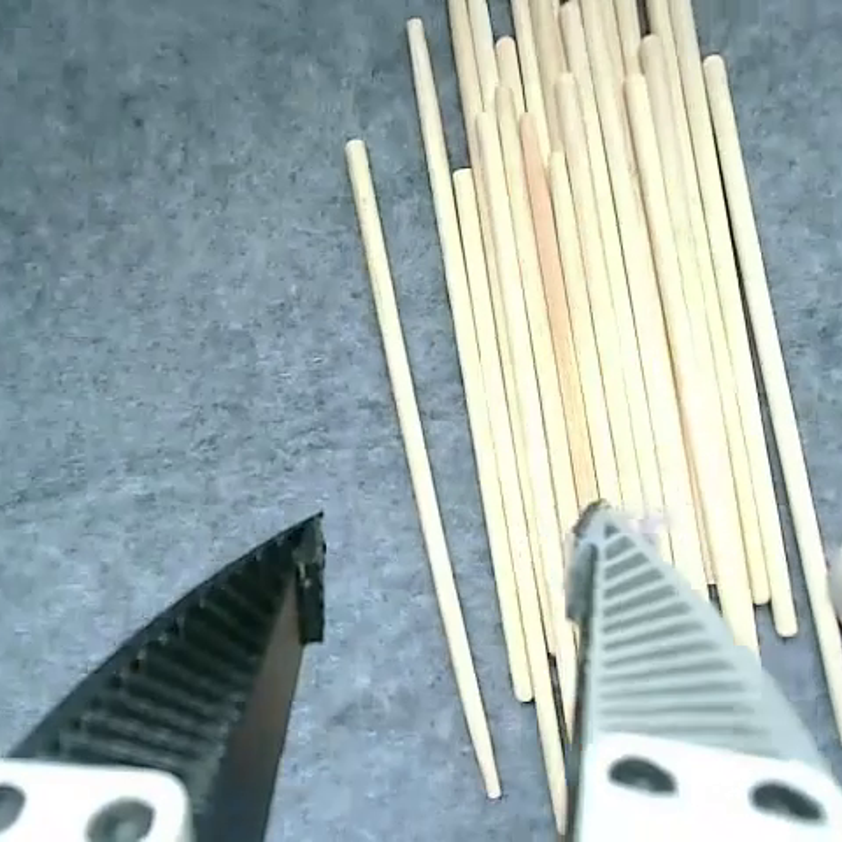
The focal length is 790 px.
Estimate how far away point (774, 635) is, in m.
0.226
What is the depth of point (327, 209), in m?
0.225
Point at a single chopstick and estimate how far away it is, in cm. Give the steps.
Location: (413, 437)
Endpoints: (351, 141), (490, 798)
Size in pixels = sqrt((490 - 351)^2 + (798 - 141)^2) = 672 px
Physical size: about 19.5 cm
Distance from the camera = focal length * physical size / size in pixels = 790 * 19.5 / 672 = 22.9 cm
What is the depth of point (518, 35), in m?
0.211
